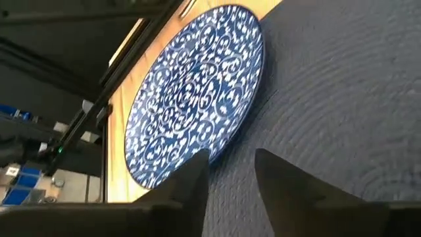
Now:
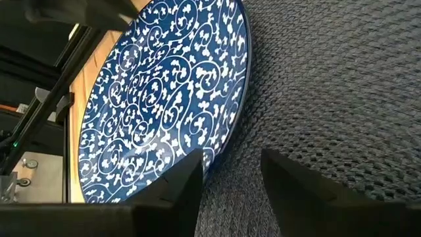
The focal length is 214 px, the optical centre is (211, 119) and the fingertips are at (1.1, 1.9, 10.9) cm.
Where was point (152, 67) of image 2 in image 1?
[183, 76]
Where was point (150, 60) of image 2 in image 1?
[181, 73]
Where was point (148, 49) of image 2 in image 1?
[178, 66]
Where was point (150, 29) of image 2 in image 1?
[178, 52]
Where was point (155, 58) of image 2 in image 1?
[185, 70]
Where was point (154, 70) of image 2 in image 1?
[185, 78]
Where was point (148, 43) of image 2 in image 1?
[178, 62]
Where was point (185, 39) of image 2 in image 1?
[209, 51]
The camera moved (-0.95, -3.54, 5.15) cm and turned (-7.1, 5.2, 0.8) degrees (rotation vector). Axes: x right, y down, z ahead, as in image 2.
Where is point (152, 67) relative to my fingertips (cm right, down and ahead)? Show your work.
Same point in image 1: (183, 76)
Lens distortion: small
Without the rotation = (183, 76) rotated by (7.1, -5.2, -0.8) degrees = (161, 47)
Shift in y = 47 - 67 = -20 px
Pixels from centre = 47 - 119 = -72 px
Depth = (focal length · move down - pixels from centre · move ahead) / shift = (214 · (-3.54) - (-72) · 5.15) / (-20) = (-757.56 - (-370.8)) / (-20) = -386.76 / (-20) = 19.3 cm
Right of the camera = (x - centre x) · depth / focal length = (152 - 211) · 19.3 / 214 = -5.3 cm
Down from the camera = (y - centre y) · depth / focal length = (67 - 119) · 19.3 / 214 = -4.7 cm
From the fingertips = (right, down, depth) - fingertips = (-5.3, -4.7, 19.3) - (1.1, 1.9, 10.9) = (-6.4, -6.6, 8.4) cm
Is that point where the fingertips would close? no
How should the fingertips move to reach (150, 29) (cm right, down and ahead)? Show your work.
Same point in image 1: (178, 52)
Lens distortion: small
Without the rotation = (178, 52) rotated by (7.1, -5.2, -0.8) degrees = (154, 21)
Shift in y = 21 - 29 = -8 px, too small to triangulate
Depth by eye ≈ 20.7 cm
Right of the camera = (x - centre x) · depth / focal length = (150 - 211) · 20.7 / 214 = -5.9 cm
Down from the camera = (y - centre y) · depth / focal length = (29 - 119) · 20.7 / 214 = -8.7 cm
From the fingertips = (right, down, depth) - fingertips = (-5.9, -8.7, 20.7) - (1.1, 1.9, 10.9) = (-7.0, -10.6, 9.8) cm
Is that point where the fingertips would close? no
